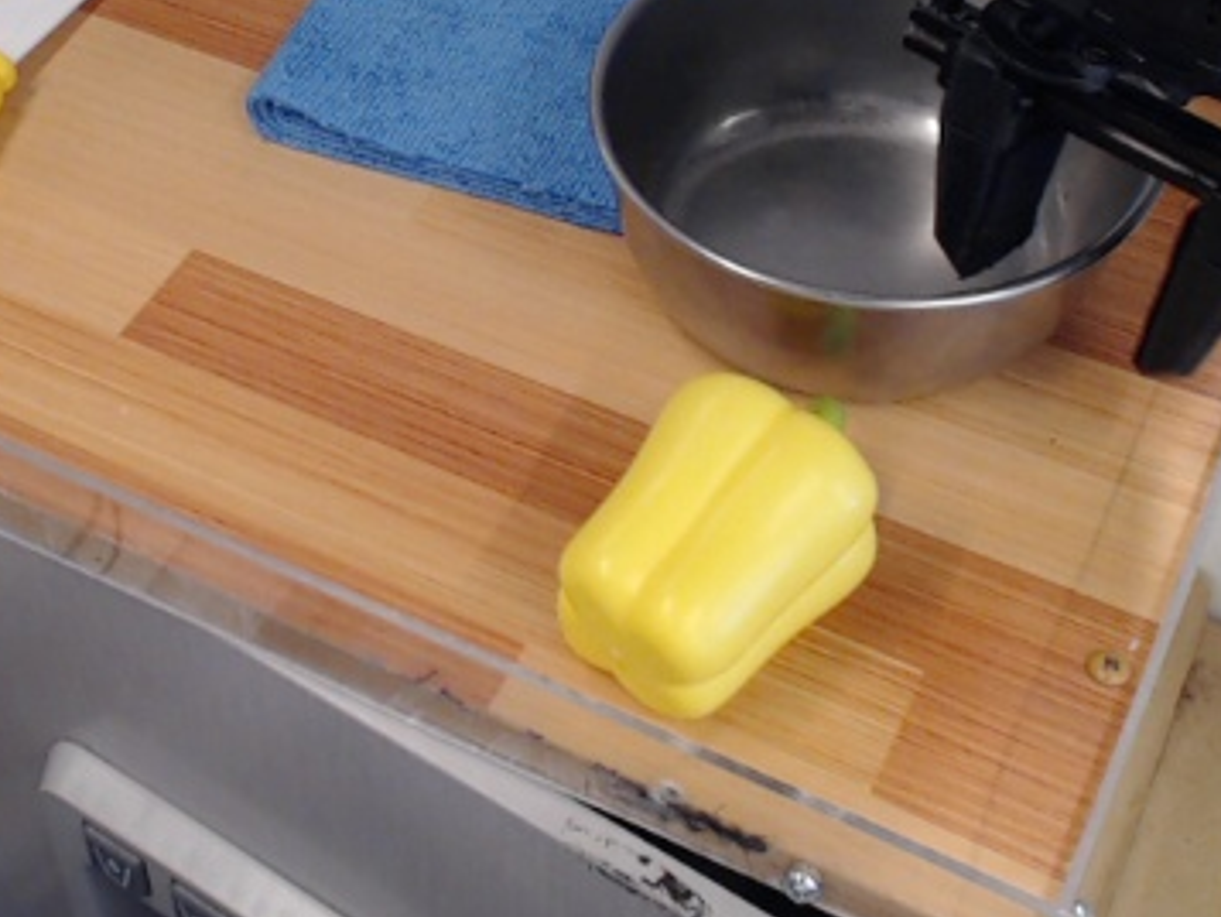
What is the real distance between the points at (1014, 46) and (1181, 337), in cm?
6.4
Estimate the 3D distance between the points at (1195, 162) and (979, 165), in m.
0.041
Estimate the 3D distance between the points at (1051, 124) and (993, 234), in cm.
2.5
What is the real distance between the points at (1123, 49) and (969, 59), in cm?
3.2
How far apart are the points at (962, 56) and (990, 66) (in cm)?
0.6
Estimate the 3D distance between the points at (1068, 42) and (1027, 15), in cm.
1.3
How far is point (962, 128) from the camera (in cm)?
40.8
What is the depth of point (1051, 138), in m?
0.425
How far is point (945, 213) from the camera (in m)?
0.422
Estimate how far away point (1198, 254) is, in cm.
38.3
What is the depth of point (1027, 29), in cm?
39.9
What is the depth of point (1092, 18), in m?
0.381
